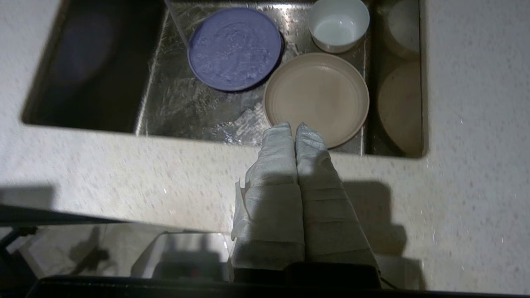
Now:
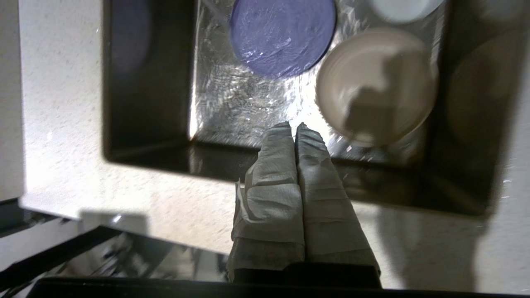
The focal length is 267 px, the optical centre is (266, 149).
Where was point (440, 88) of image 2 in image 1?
[373, 97]
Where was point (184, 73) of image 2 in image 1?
[138, 81]
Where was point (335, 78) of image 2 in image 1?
[282, 91]
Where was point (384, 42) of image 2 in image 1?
[324, 63]
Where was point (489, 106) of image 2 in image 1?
[407, 75]
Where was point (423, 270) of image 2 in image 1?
[370, 219]
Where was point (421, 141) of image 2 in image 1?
[362, 145]
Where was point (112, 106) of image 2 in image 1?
[49, 73]
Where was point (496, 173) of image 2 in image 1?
[421, 115]
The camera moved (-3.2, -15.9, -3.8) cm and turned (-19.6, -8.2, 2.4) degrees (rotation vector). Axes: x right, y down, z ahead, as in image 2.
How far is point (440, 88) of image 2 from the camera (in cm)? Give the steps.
Match in image 1: (373, 97)
Lens distortion: small
With the camera's turn undone = (373, 97) rotated by (19.6, 8.2, -2.4) degrees = (437, -25)
Shift in y = -25 - 88 = -113 px
Pixels from centre = -25 - 149 = -174 px
Depth = (focal length * move down - pixels from centre * move ahead) / shift = (267 * (-15.9) - (-174) * (-3.8)) / (-113) = (-4245.3 - 661.2) / (-113) = -4906.5 / (-113) = 43.4 cm
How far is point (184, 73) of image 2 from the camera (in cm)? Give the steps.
Match in image 1: (138, 81)
Lens distortion: small
With the camera's turn undone = (138, 81) rotated by (19.6, 8.2, -2.4) degrees = (162, -16)
Shift in y = -16 - 73 = -89 px
Pixels from centre = -16 - 149 = -165 px
Depth = (focal length * move down - pixels from centre * move ahead) / shift = (267 * (-15.9) - (-165) * (-3.8)) / (-89) = (-4245.3 - 627) / (-89) = -4872.3 / (-89) = 54.7 cm
